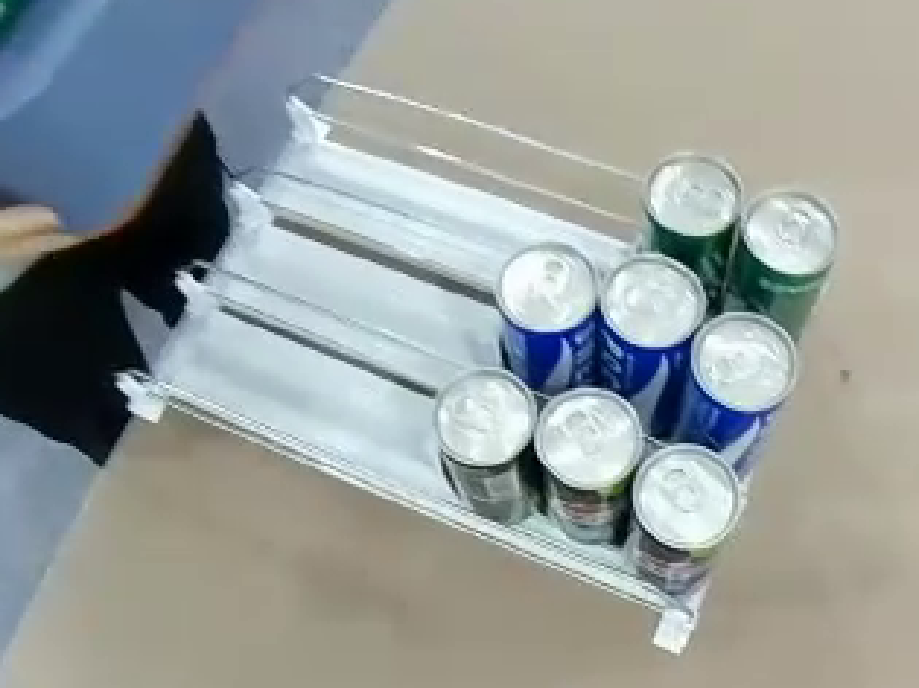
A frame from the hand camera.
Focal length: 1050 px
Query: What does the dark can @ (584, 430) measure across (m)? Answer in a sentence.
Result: From the image, the width of the dark can @ (584, 430) is estimated at 0.047 m.
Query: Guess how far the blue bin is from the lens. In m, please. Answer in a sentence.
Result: Seen from the camera, the blue bin lies at a depth of 0.396 m.
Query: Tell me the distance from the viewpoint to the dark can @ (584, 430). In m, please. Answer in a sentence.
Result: The dark can @ (584, 430) is at a depth of 0.504 m.
